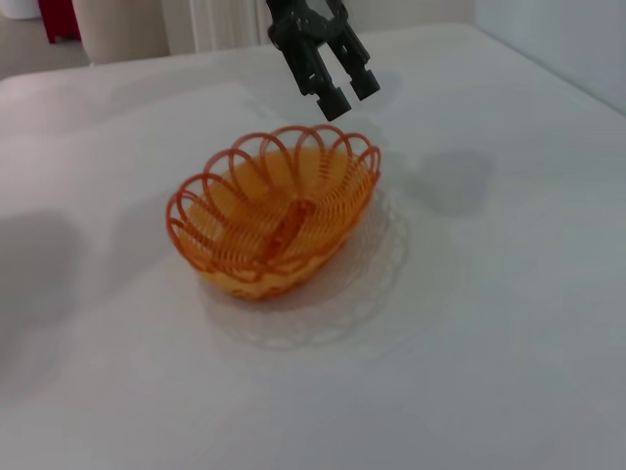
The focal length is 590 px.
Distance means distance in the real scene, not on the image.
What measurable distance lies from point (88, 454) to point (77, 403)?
3.2 centimetres

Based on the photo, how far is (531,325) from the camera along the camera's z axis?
1.091 feet

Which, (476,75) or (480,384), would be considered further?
(476,75)

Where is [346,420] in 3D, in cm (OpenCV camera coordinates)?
(1.3, 8.8, 28.6)

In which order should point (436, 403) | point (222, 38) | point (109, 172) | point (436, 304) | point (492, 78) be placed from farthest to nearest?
point (222, 38) > point (492, 78) > point (109, 172) > point (436, 304) > point (436, 403)

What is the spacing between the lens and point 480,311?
34.2 cm

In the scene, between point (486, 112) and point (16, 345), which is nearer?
point (16, 345)

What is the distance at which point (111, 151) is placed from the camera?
0.51m

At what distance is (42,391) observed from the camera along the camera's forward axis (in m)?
0.30

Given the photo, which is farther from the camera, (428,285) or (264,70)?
(264,70)

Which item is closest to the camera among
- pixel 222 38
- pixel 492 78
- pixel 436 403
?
pixel 436 403

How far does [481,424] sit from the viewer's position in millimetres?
282

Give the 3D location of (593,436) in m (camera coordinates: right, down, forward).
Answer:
(0.126, 0.092, 0.276)

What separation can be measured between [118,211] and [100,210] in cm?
1.5

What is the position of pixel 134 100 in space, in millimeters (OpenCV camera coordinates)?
(-187, -137, 602)

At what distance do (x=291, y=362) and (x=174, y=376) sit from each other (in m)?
0.06

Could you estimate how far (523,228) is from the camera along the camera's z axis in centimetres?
40.6

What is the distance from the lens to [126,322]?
34.4 cm

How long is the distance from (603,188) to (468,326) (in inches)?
7.49

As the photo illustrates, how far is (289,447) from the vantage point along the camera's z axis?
10.82 inches

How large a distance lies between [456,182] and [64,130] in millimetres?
357

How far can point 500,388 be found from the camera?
299 mm

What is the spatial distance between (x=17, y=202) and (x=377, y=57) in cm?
41.6
